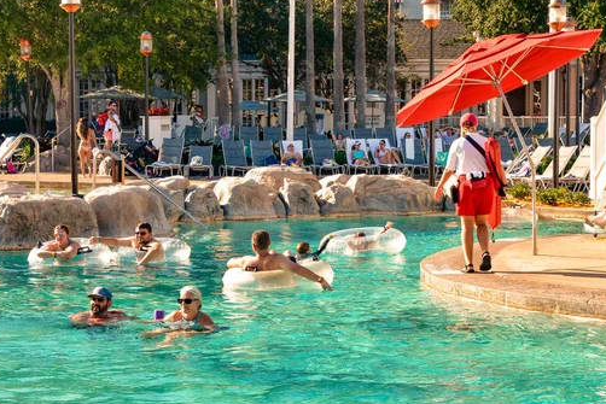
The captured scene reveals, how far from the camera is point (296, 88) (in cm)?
5656

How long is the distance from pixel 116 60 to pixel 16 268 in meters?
20.2

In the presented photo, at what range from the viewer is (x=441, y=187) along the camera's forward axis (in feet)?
42.0

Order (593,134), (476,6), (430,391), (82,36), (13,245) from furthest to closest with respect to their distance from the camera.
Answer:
(476,6)
(82,36)
(593,134)
(13,245)
(430,391)

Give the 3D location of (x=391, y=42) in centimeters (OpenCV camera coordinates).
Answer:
(302, -543, 4190)

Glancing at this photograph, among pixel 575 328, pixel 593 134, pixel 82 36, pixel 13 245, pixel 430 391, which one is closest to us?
pixel 430 391

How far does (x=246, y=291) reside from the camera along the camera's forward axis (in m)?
13.7

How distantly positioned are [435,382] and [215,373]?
1794mm

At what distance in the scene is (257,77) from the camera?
59.0 m

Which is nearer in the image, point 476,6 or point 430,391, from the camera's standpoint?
point 430,391

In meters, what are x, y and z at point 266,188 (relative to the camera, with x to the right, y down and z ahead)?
(-0.67, -0.24, 22.44)

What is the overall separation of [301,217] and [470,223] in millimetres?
9376

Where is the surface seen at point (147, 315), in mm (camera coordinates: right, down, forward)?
(-1600, 1171, 12723)

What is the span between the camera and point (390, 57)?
42466 millimetres

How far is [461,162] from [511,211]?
30.2 ft

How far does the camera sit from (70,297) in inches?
545

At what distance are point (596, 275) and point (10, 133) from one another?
4589cm

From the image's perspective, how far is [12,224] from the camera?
17.7m

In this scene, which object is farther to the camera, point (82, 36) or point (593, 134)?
point (82, 36)

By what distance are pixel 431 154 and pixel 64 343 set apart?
47.8 feet

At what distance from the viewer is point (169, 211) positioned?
21153 mm

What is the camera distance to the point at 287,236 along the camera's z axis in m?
19.4

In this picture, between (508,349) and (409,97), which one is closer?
(508,349)
